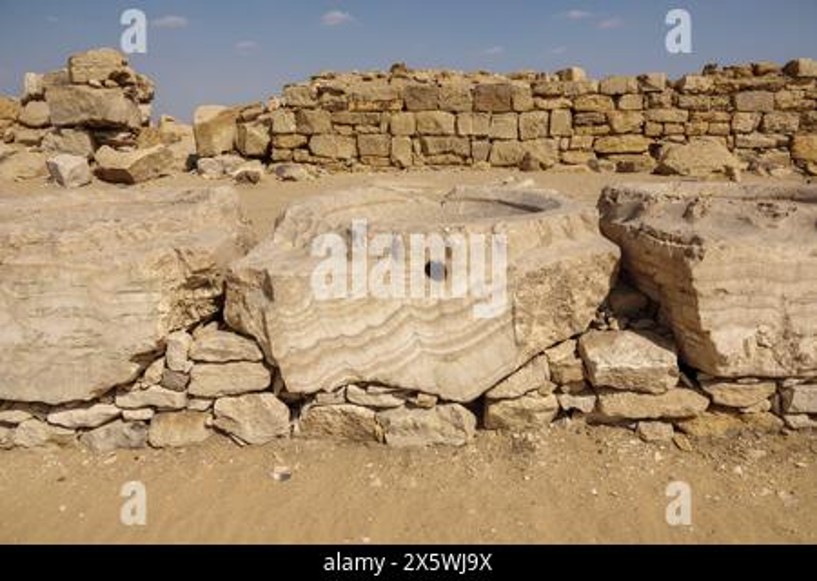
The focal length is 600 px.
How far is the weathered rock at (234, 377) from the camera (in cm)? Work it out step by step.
Edge pixels: (189, 382), (271, 377)
Physical size ≈ 36.4 cm
Size in pixels = √((271 - 189)² + (382 - 377)²) = 82 px
Depth = focal length · physical size / size in pixels = 600 · 36.4 / 82 = 266.3 cm
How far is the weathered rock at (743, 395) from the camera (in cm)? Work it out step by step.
Edge pixels: (702, 389), (776, 387)
Physical size ≈ 32.1 cm
Size in pixels = √((776 - 702)² + (389 - 387)²) = 74 px
Depth = focal length · physical size / size in pixels = 600 · 32.1 / 74 = 260.3 cm
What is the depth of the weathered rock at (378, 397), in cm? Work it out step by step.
Edge pixels: (345, 394), (405, 399)
Physical size ≈ 26.2 cm
Size in pixels = √((405 - 345)² + (399 - 394)²) = 60 px
Depth = focal length · physical size / size in pixels = 600 · 26.2 / 60 = 262.0 cm
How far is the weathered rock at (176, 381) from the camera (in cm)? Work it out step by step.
Edge pixels: (161, 375), (189, 382)
Physical size ≈ 12.8 cm
Size in pixels = √((189 - 161)² + (382 - 375)²) = 29 px
Depth = focal length · physical size / size in pixels = 600 · 12.8 / 29 = 264.8 cm
